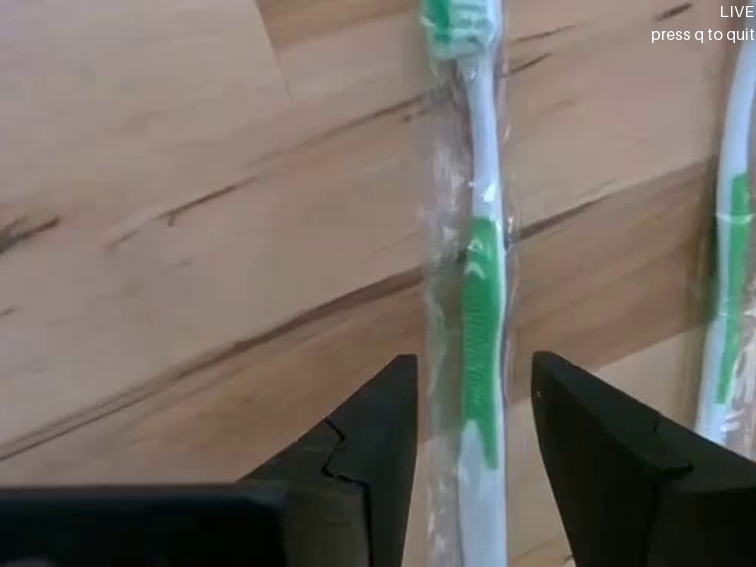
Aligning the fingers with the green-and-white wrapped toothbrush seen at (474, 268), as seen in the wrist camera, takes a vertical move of 1.7cm up.
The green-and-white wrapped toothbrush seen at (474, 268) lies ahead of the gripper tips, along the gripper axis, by 1.9cm.
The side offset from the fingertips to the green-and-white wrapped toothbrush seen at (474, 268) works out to 0.1cm to the left.
